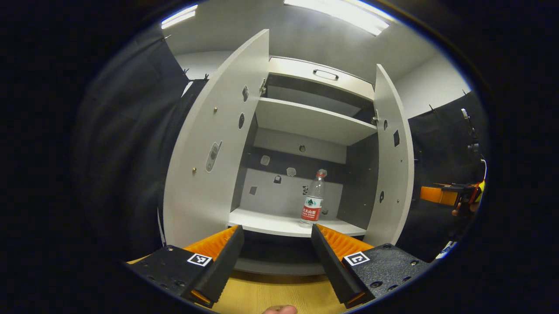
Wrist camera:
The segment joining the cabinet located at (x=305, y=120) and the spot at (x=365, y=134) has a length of 0.27 metres.
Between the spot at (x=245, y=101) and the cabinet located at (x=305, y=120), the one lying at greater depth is the cabinet located at (x=305, y=120).
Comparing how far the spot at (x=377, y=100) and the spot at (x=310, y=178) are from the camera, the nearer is the spot at (x=377, y=100).
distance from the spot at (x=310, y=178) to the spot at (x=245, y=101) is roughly 0.52 metres
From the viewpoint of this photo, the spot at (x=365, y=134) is 0.50 metres away.
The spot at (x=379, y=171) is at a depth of 0.40 metres.
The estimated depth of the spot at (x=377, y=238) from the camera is 0.29 metres.
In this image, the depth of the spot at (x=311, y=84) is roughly 0.50 metres.
